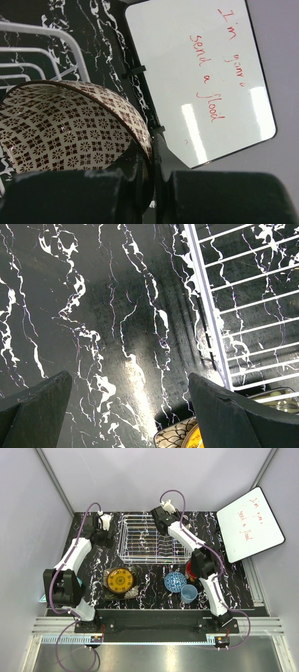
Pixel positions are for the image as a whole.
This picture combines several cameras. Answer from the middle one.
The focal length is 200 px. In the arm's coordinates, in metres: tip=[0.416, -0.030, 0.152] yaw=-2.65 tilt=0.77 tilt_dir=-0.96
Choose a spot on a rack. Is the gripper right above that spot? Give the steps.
Rack: at (209, 312)
Going straight down, the gripper lands at: (143, 354)
Gap right in the picture ≈ 0.087 m
Gap up in the picture ≈ 0.058 m
Picture right, in the arm's axes = (cos(yaw), sin(yaw)) = (cos(-2.65), sin(-2.65)) = (-0.882, -0.472)
Picture up, in the arm's axes = (-sin(yaw), cos(yaw)) = (0.472, -0.882)
Move = gap right × picture right + gap up × picture up = 0.087 × (-0.882, -0.472) + 0.058 × (0.472, -0.882) = (-0.049, -0.092) m
New position = tip + move = (0.416, -0.030) + (-0.049, -0.092) = (0.367, -0.122) m
Length of the move = √((-0.049)² + (-0.092)²) = 0.104 m
Lined up (within 0.02 m)? 0.104 ≥ 0.02, so no
